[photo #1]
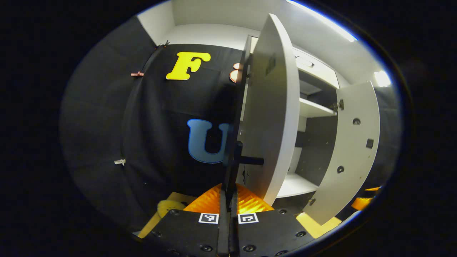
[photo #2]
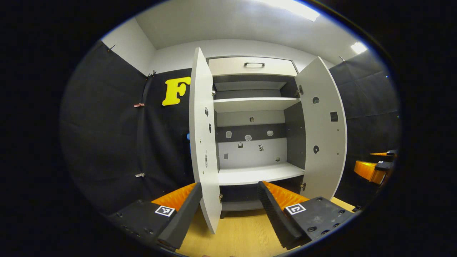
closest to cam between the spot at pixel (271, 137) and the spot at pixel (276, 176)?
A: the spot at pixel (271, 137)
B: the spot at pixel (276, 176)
B
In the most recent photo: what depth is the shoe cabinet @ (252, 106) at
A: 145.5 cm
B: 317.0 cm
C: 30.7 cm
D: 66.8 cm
D
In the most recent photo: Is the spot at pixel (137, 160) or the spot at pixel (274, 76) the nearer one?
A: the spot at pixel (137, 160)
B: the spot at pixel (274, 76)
B
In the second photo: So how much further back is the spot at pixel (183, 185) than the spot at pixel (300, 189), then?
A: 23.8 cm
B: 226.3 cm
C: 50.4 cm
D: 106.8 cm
A
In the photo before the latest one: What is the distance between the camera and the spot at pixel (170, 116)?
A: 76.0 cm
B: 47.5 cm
B
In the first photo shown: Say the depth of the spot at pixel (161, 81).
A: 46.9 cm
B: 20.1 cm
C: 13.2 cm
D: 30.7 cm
A
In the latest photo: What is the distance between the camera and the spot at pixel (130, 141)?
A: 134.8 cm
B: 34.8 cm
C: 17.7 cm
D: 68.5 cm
D
